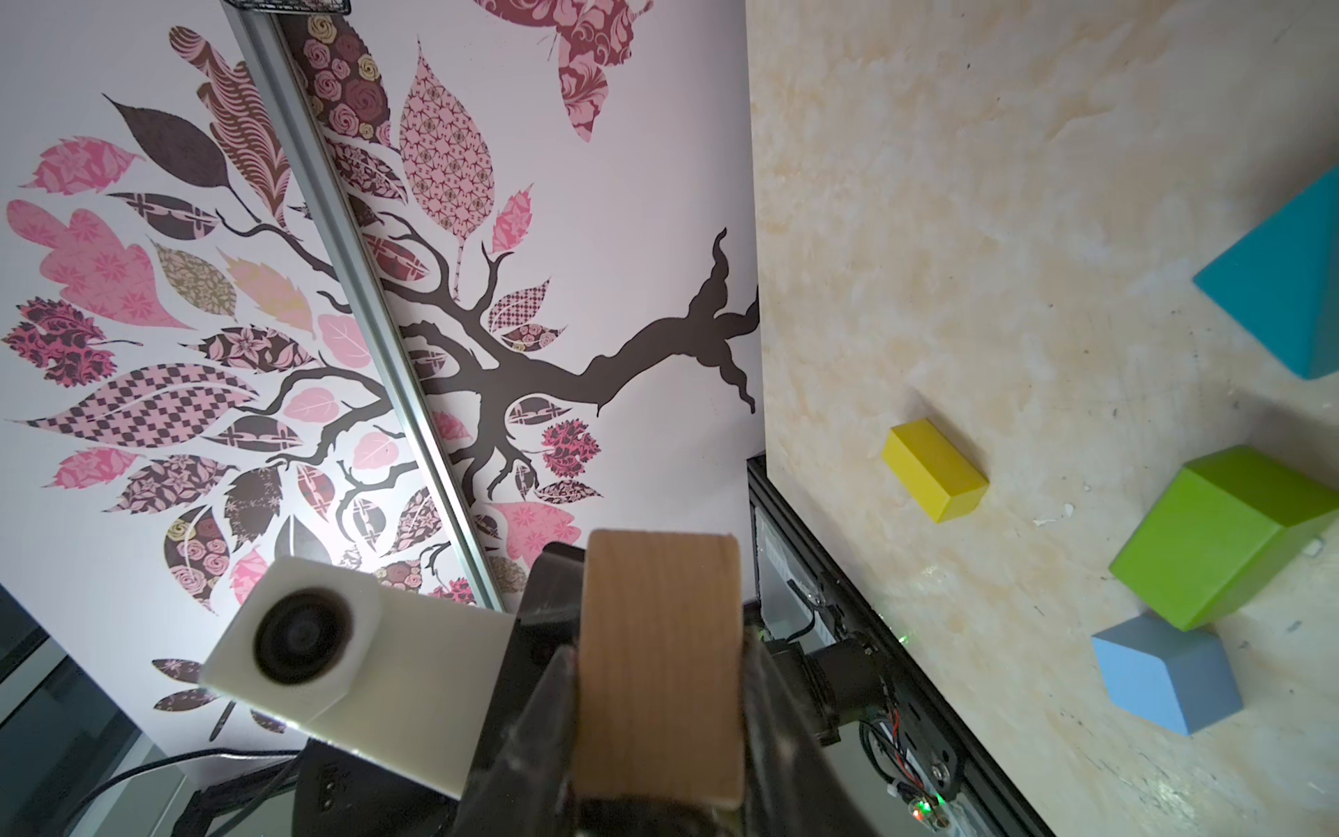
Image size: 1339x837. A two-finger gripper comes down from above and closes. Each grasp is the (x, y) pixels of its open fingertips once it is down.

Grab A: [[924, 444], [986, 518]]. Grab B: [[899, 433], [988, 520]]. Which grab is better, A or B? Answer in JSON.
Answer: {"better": "B", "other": "finger_hits_object"}

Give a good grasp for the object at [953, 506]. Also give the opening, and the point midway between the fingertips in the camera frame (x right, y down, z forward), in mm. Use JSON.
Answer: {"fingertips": [[908, 412], [988, 518]], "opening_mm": 83, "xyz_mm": [198, 38, 319]}

